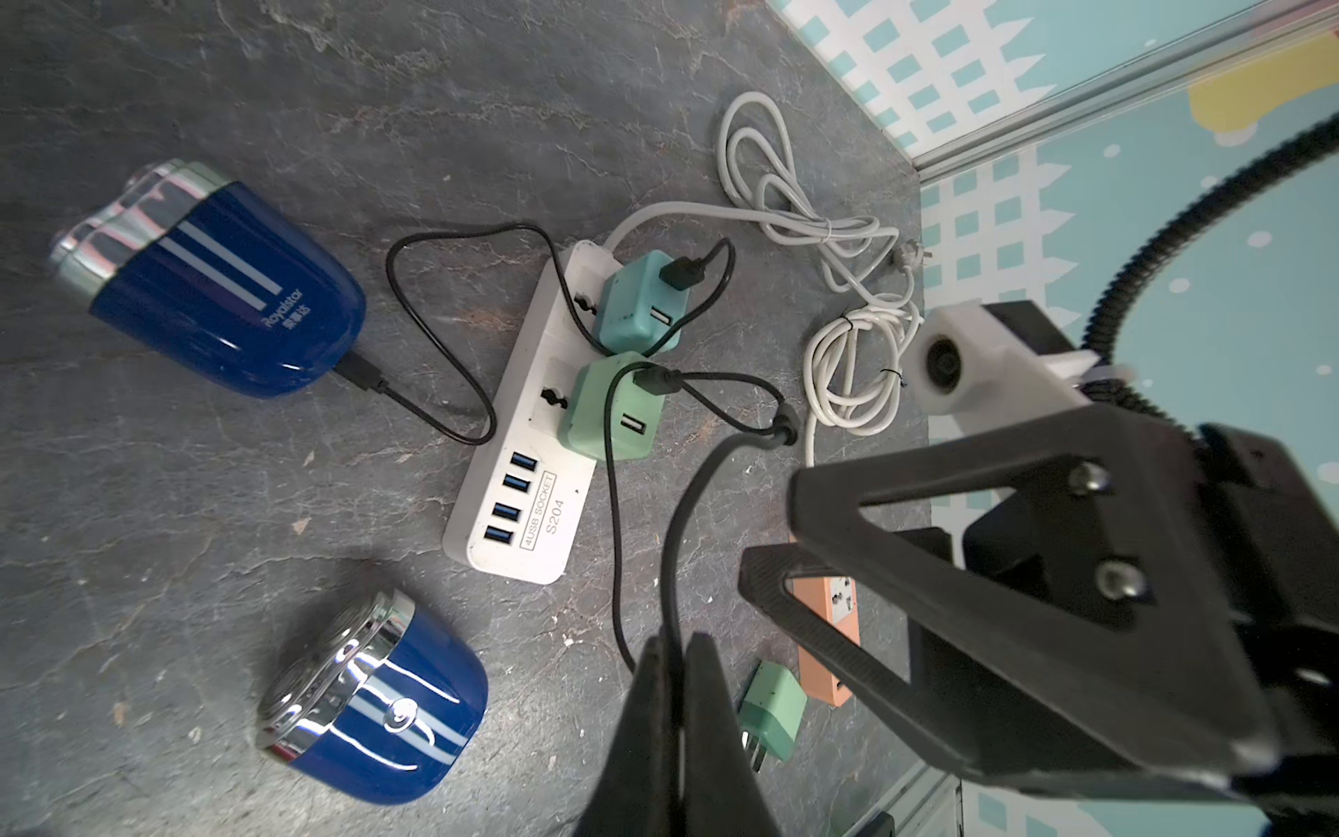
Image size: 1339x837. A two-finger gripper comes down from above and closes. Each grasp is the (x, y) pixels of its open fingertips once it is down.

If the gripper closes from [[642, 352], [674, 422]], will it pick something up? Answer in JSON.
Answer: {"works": false, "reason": "finger_hits_object"}

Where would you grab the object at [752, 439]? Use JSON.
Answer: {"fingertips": [[682, 414], [707, 478]]}

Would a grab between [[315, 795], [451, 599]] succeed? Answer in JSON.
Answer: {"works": true}

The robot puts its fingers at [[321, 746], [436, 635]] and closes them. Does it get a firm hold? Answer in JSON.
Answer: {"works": false, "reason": "too_narrow"}

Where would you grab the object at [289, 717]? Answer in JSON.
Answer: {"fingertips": [[259, 806], [477, 598]]}

